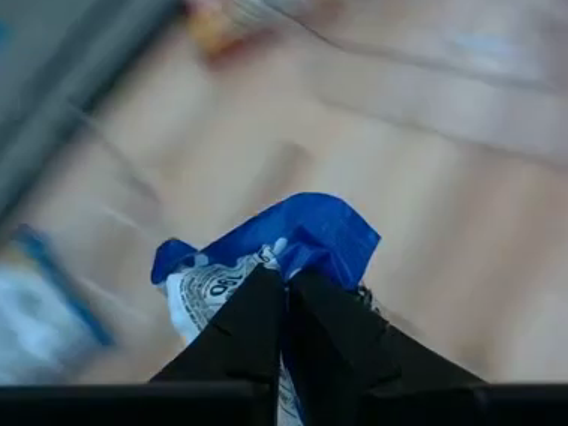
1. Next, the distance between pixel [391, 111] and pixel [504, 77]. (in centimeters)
9.2 cm
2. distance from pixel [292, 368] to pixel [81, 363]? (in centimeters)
Somewhere around 32.0 cm.
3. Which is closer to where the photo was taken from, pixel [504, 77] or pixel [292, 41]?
I'd say pixel [504, 77].
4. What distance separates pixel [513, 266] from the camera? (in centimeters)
Depth: 34.5 cm.
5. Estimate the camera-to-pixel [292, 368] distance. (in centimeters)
Pixel [292, 368] sits about 9.5 cm away.
